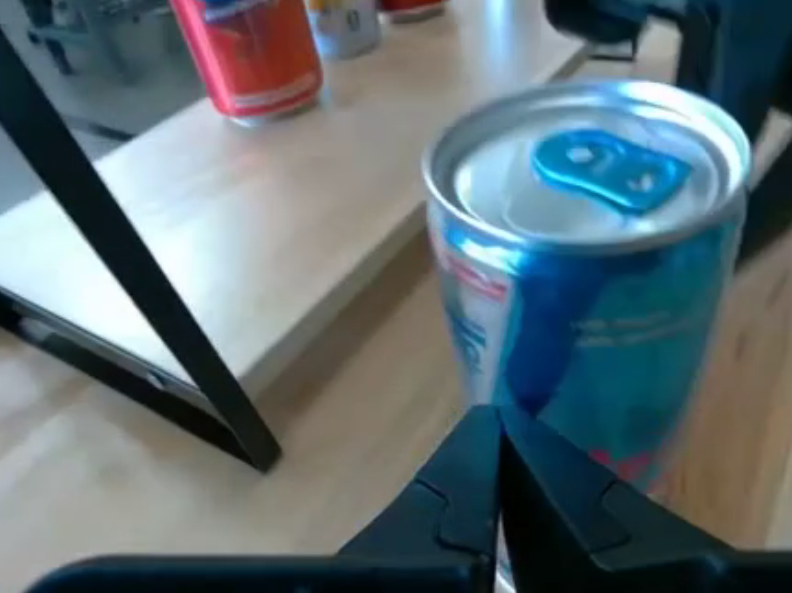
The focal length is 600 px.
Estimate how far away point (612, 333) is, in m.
0.091
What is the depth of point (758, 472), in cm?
19.5
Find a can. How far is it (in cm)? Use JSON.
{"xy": [247, 30], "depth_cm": 30.2}
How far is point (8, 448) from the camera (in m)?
0.243
